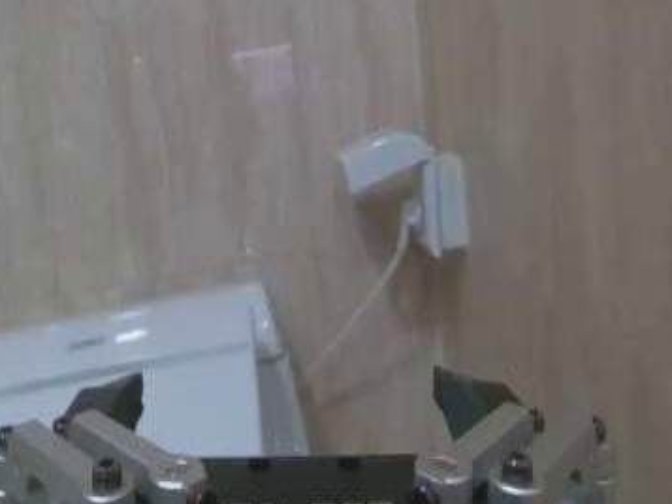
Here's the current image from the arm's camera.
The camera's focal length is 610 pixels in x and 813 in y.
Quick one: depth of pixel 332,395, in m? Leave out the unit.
0.935

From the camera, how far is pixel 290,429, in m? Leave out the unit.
0.743

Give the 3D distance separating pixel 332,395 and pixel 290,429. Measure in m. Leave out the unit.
0.198

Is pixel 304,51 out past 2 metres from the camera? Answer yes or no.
no

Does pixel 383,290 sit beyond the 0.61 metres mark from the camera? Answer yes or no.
yes

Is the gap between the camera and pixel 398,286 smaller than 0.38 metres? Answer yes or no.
no

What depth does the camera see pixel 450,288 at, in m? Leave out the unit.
0.905

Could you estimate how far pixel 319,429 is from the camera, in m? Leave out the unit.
0.940

